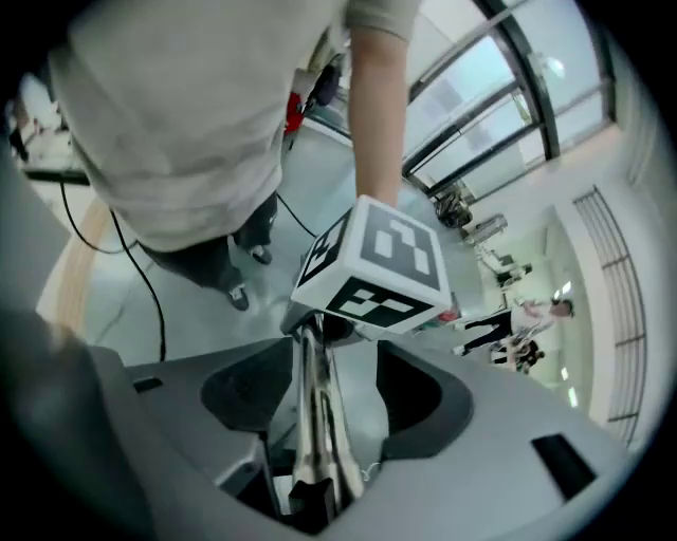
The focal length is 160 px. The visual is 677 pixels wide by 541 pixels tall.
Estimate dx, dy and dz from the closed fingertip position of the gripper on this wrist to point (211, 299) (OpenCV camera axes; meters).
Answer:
(-0.735, 0.153, 0.708)

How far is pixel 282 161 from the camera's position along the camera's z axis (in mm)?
1387

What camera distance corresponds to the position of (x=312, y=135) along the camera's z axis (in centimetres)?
174.3

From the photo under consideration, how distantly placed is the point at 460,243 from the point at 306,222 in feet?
11.60

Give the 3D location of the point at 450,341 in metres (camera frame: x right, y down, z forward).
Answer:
(1.567, 1.034, 1.765)

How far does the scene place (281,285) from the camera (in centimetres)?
105.3

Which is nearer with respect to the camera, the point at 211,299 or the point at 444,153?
the point at 211,299

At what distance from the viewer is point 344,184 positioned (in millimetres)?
1684

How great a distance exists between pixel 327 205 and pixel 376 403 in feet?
5.90

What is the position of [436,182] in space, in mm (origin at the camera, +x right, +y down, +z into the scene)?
(1896, -1550, 2478)

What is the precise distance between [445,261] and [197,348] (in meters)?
3.14

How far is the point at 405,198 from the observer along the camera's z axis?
2.29 meters

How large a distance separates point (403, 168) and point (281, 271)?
2.56 m

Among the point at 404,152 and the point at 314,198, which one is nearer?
the point at 314,198

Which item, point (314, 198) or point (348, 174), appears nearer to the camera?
point (314, 198)

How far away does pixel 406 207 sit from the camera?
219.7cm

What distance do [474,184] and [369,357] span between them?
11.601ft

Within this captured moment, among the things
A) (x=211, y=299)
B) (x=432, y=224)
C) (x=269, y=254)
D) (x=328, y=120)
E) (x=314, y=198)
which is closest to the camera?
(x=211, y=299)

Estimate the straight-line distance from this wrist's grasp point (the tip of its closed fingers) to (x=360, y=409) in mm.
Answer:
1388

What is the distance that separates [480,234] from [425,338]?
3.20 m

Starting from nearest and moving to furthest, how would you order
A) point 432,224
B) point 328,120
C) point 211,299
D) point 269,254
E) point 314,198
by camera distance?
point 211,299
point 269,254
point 314,198
point 328,120
point 432,224

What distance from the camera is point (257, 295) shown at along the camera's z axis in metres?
0.96

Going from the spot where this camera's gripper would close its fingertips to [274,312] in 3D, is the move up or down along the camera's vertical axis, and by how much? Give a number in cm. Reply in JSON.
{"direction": "down", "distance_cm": 24.8}

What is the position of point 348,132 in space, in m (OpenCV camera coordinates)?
(0.203, -1.884, 1.875)

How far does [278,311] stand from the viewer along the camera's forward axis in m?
0.99

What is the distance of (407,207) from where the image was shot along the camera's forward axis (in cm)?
222.0

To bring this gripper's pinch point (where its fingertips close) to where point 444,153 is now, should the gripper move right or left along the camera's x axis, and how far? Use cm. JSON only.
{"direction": "right", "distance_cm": 173.5}
